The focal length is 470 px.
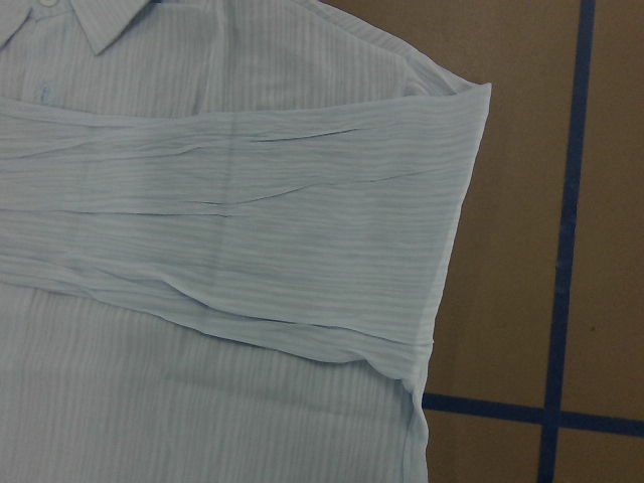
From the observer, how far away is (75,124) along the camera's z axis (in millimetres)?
306

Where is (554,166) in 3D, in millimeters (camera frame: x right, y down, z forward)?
(150, -48, 302)

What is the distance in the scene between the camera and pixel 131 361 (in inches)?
11.38

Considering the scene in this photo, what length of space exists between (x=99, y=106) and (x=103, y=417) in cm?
20.0

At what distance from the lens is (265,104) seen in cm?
30.7

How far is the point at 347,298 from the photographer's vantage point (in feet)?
0.942

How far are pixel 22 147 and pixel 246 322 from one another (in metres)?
0.188

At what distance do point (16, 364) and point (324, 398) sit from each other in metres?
0.193

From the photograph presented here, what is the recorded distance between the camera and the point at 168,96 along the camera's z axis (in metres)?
0.309

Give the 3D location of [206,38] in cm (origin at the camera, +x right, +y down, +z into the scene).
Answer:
(-7.8, -13.5, 31.1)

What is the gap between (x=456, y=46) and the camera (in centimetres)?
31.2

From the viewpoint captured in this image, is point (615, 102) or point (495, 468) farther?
point (615, 102)

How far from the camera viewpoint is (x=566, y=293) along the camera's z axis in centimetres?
29.3

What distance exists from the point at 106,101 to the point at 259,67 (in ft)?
0.341

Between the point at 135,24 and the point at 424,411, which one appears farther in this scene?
the point at 135,24

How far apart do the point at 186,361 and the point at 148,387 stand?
2.8 cm

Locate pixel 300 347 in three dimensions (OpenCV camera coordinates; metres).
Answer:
(-0.014, 0.066, 0.286)

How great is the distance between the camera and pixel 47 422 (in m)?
0.286

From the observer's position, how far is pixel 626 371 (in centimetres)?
28.7

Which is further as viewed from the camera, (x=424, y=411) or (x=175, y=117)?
(x=175, y=117)

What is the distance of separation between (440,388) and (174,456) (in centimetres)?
16.7
